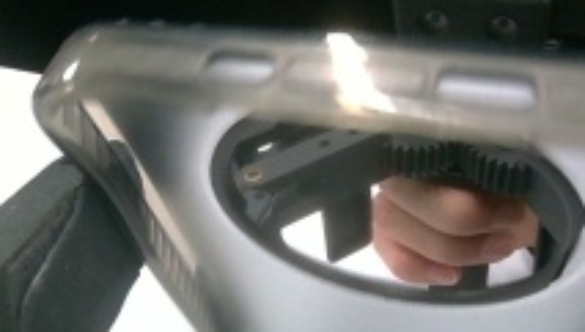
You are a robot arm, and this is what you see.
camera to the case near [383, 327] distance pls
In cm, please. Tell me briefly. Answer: Seen from the camera, the case near [383, 327] lies at a depth of 8 cm.
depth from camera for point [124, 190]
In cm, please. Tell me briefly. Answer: Measured from the camera, point [124, 190] is 8 cm away.
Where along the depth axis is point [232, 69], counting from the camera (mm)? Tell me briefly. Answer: Point [232, 69] lies at roughly 67 mm from the camera.
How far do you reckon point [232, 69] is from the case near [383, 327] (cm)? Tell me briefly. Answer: The straight-line distance between point [232, 69] and the case near [383, 327] is 4 cm.
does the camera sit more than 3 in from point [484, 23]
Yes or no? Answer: yes
